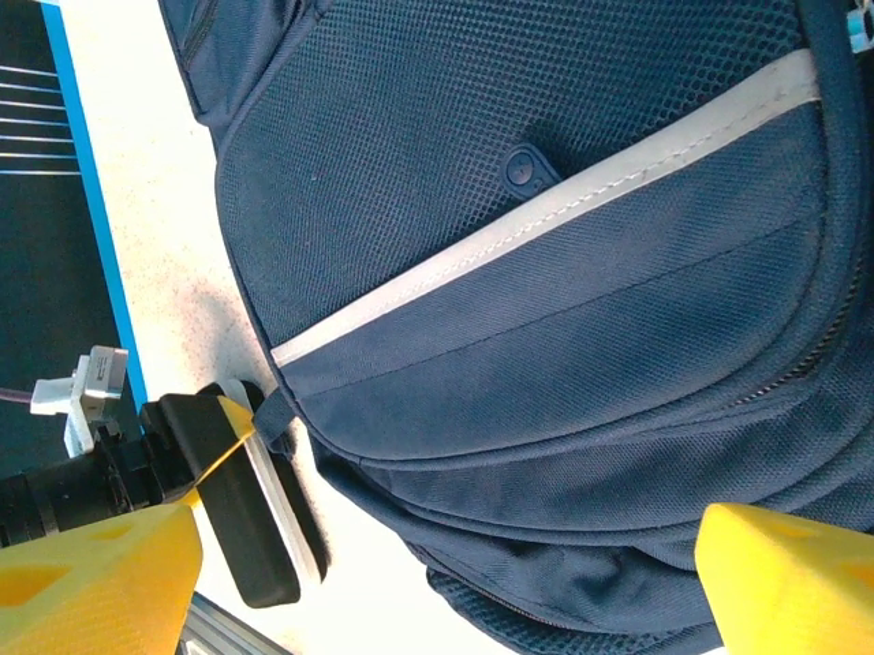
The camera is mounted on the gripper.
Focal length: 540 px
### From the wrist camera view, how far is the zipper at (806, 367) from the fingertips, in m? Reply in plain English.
The straight-line distance between the gripper tips and the zipper at (806, 367) is 0.086 meters.

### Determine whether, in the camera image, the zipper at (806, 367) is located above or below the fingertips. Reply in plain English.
In the camera image, the zipper at (806, 367) is above the fingertips.

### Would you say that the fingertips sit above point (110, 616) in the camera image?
Yes.

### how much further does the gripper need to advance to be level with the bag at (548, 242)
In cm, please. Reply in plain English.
The gripper's remaining advance to be level with the bag at (548, 242) is 7.2 centimeters.

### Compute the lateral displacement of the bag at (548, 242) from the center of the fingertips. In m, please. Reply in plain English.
I need to move sideways to line up with the bag at (548, 242), and the move is 0.028 meters right.

